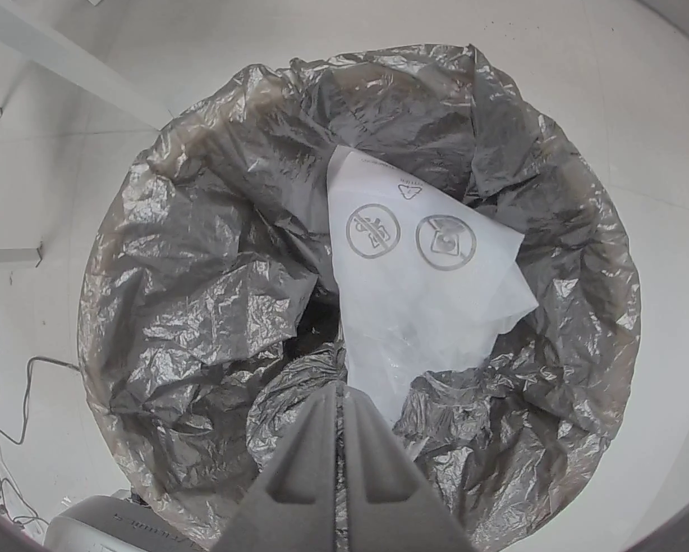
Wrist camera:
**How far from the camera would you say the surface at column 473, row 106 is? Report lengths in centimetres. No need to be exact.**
roughly 8 centimetres

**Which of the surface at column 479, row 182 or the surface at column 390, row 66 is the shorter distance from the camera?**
the surface at column 390, row 66

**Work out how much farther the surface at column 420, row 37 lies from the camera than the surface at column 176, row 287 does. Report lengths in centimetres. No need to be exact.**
roughly 21 centimetres

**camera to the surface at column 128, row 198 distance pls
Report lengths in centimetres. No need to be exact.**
roughly 8 centimetres

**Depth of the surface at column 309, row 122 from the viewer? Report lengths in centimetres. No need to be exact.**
roughly 9 centimetres

